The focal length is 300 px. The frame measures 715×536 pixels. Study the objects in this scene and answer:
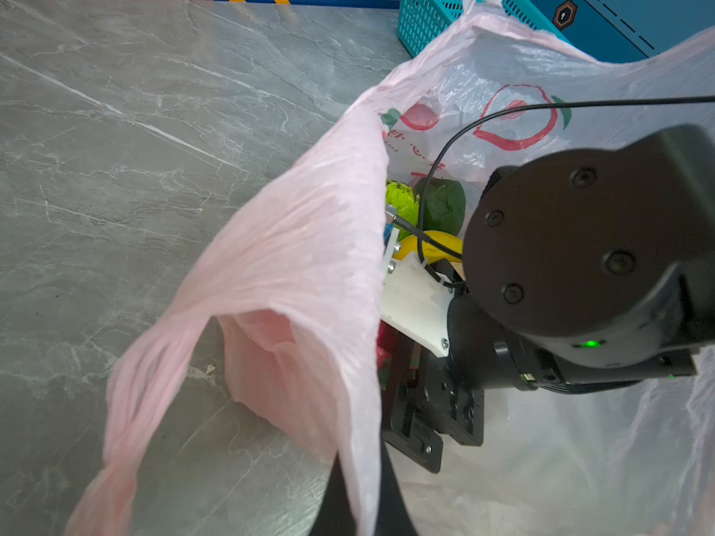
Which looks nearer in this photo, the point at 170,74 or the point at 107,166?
the point at 107,166

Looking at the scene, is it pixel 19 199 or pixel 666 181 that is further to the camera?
pixel 19 199

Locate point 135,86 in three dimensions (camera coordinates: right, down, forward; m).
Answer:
(-0.266, -0.203, 0.361)

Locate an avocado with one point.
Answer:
(443,207)

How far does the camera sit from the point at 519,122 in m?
0.21

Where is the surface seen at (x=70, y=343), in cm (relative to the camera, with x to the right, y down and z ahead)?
(-22.7, 5.6, 24.3)

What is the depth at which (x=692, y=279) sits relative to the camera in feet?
0.24

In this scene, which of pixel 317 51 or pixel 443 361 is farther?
pixel 317 51

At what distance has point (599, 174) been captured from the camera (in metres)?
0.09

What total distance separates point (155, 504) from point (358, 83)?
529mm

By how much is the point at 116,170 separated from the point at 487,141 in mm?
358

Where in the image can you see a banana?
(445, 240)

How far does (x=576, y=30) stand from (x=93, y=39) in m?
0.80

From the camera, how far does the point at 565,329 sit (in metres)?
0.08

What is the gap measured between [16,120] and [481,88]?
44.1 centimetres

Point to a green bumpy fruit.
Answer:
(402, 201)

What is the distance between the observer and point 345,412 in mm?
75

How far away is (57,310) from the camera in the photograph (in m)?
0.25

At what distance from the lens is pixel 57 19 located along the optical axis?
1.221 feet

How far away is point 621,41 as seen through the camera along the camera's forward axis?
0.52 meters
